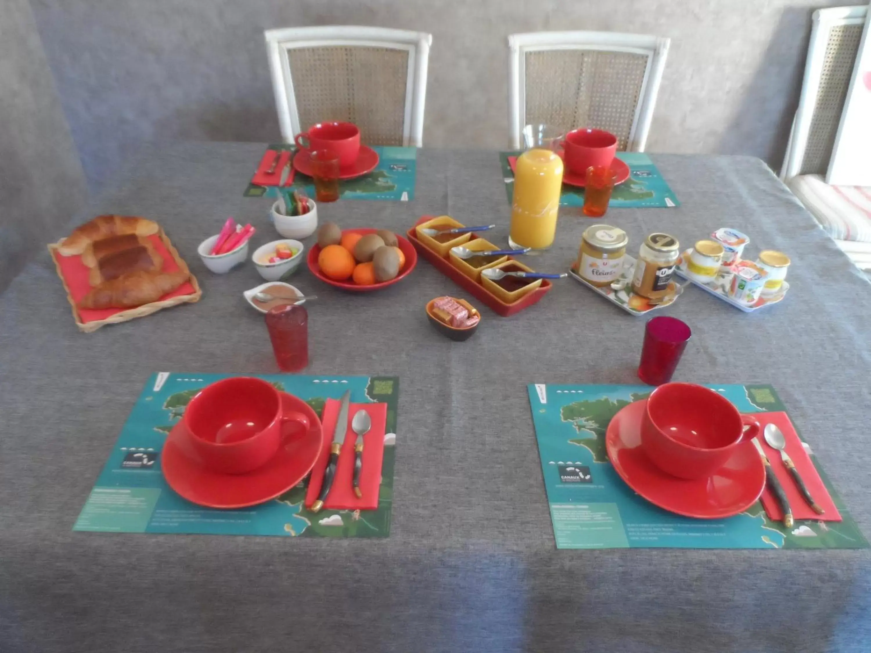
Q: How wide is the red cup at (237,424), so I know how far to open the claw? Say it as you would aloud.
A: twelve centimetres
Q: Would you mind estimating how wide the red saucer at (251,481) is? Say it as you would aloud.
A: nineteen centimetres
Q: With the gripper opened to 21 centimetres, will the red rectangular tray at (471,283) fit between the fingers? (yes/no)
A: yes
